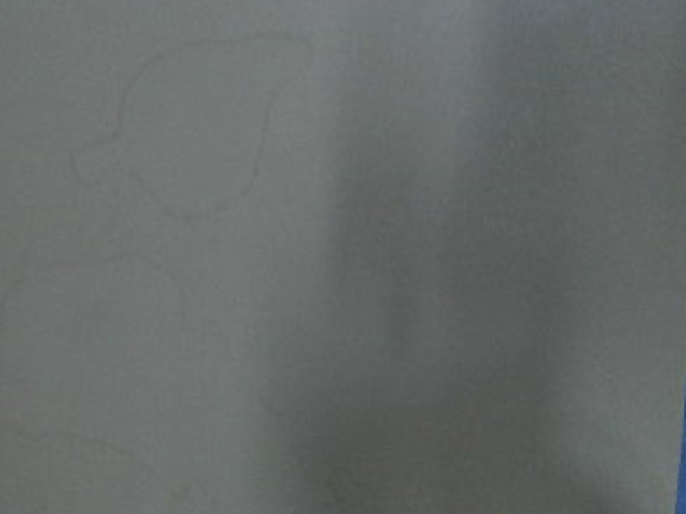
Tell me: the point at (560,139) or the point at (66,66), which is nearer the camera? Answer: The point at (560,139) is the nearer one.
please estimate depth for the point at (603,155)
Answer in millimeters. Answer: Its depth is about 290 mm.
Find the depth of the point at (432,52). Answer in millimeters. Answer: Its depth is about 306 mm.
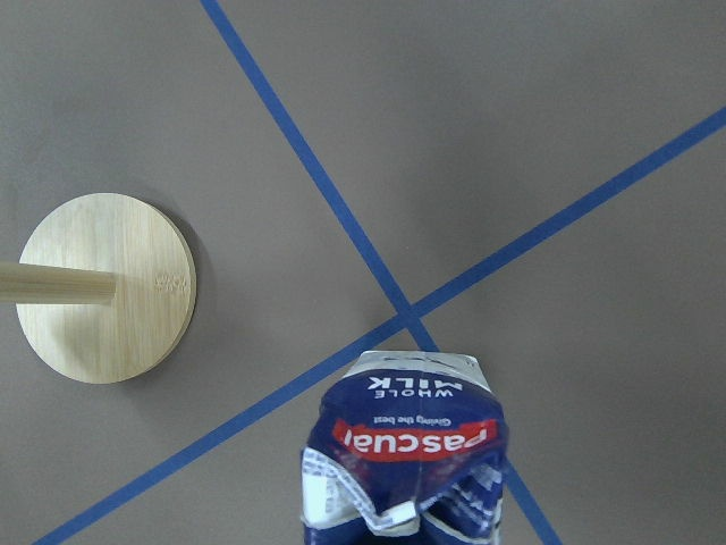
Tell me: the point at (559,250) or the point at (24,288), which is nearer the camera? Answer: The point at (24,288) is the nearer one.
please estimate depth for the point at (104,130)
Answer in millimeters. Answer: Its depth is about 370 mm.
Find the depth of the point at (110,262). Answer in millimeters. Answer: Its depth is about 350 mm.
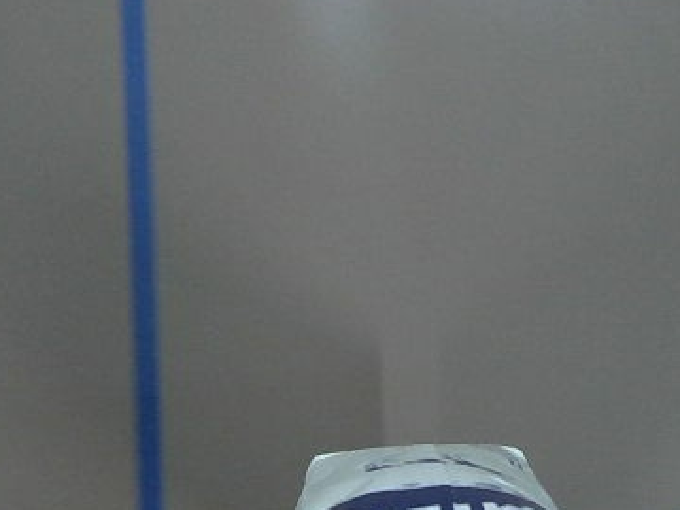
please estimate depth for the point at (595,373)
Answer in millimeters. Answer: Its depth is about 375 mm.
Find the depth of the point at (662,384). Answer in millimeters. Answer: Its depth is about 376 mm.
